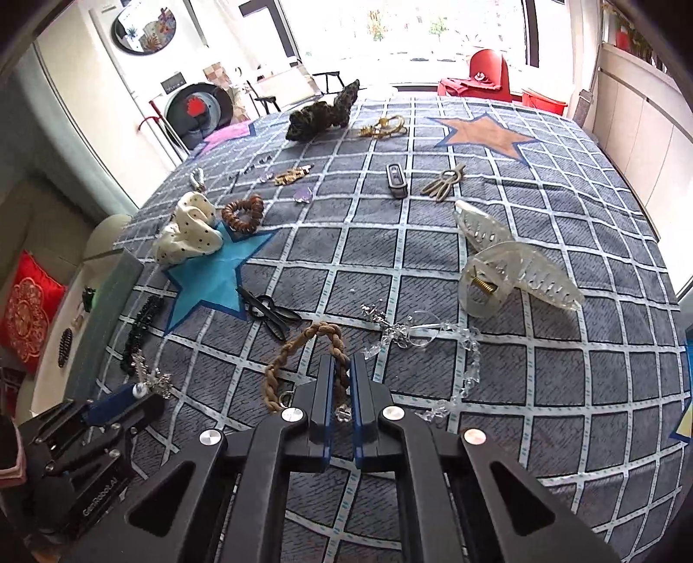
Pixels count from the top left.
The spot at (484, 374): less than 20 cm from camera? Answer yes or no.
Yes

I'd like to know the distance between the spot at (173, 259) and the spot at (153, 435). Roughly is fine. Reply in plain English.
Straight-line distance, the spot at (173, 259) to the spot at (153, 435): 15 cm.

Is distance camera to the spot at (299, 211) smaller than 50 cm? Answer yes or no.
Yes

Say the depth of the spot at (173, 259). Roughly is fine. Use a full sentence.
The spot at (173, 259) lies at roughly 21 cm from the camera.

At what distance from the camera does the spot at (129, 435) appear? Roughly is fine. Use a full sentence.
As far as I can tell, the spot at (129, 435) is 12 cm from the camera.

